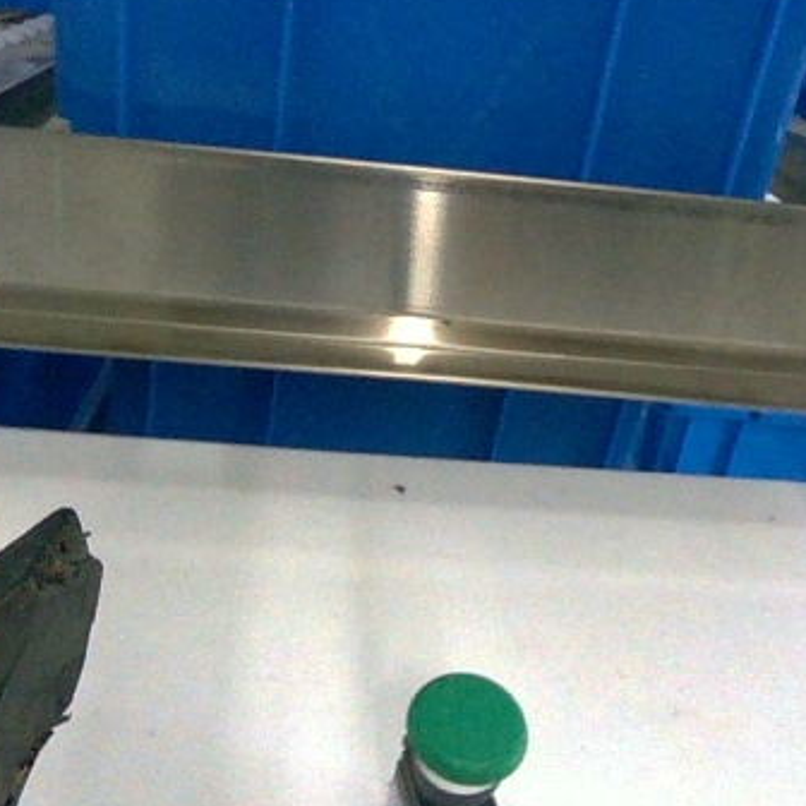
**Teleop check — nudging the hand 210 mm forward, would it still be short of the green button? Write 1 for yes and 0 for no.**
0

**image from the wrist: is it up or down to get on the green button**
Down

